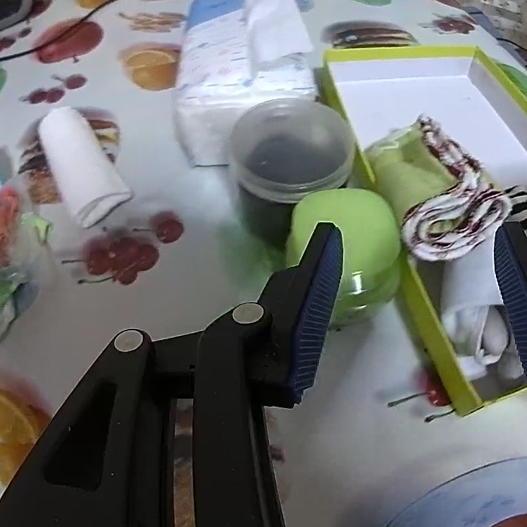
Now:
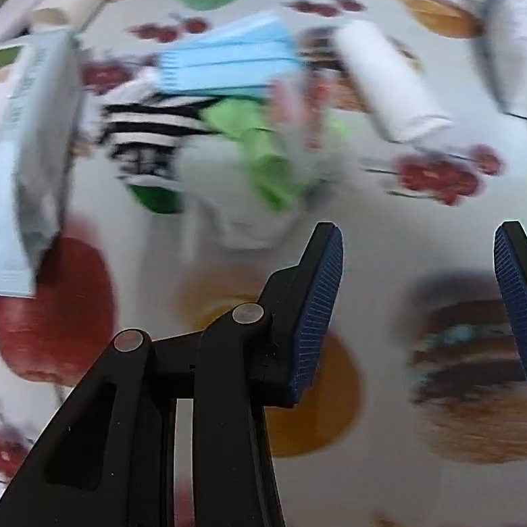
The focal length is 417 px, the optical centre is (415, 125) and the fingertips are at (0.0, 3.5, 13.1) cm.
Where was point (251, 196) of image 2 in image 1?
out of view
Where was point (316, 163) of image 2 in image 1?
out of view
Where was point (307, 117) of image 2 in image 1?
out of view
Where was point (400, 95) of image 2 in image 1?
[77, 182]
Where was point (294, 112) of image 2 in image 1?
out of view
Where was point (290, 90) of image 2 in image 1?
out of view
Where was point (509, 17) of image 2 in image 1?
[180, 64]
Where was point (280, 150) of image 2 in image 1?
out of view
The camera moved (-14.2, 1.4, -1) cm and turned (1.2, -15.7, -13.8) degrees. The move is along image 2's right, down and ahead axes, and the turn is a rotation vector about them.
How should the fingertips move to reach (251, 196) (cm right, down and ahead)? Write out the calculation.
In image 1: out of view, so can't triangulate
Depth ≈ 15.4 cm
Right of the camera ≈ -6.5 cm
Down from the camera ≈ 2.8 cm
Offset = (right, down, depth) - fingertips = (-6.5, 2.8, 15.4) - (0.0, 3.5, 13.1) = (-6.5, -0.7, 2.3) cm
If I closed now, would that point be between the fingertips? no
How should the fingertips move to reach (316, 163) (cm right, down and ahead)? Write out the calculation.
In image 1: out of view, so can't triangulate
Depth ≈ 17.3 cm
Right of the camera = (x - centre x) * depth / focal length = (316 - 415) * 17.3 / 417 = -4.1 cm
Down from the camera = (y - centre y) * depth / focal length = (163 - 125) * 17.3 / 417 = 1.6 cm
Offset = (right, down, depth) - fingertips = (-4.1, 1.6, 17.3) - (0.0, 3.5, 13.1) = (-4.1, -1.9, 4.2) cm
If I closed now, would that point be between the fingertips? no
